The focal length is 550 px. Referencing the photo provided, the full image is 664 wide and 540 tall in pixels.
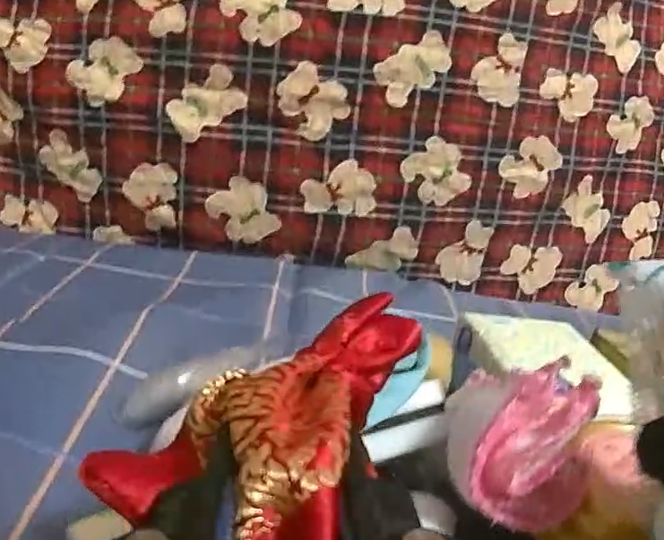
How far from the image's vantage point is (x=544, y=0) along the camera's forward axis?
1.628ft

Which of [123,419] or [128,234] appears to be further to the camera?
[128,234]

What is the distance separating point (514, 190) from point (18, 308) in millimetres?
494

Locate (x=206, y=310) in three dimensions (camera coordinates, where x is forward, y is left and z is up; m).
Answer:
(0.413, 0.096, -0.031)

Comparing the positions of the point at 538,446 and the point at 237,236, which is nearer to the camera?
the point at 538,446

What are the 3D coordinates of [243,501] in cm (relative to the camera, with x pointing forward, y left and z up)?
(8.9, 1.5, -4.0)

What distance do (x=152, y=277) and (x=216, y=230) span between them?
0.103 metres

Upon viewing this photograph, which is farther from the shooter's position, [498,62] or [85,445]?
[498,62]

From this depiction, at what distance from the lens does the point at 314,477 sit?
90 mm

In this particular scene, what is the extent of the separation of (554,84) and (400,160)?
0.194 metres

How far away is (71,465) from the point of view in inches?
8.45

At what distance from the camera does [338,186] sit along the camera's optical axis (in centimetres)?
54.6

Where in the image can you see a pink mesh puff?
(527, 450)

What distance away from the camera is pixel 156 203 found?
0.540 m

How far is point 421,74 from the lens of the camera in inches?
20.18

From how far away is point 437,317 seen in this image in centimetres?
50.2

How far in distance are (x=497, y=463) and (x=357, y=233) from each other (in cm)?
41.1

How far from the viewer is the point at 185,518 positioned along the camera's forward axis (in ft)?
0.266
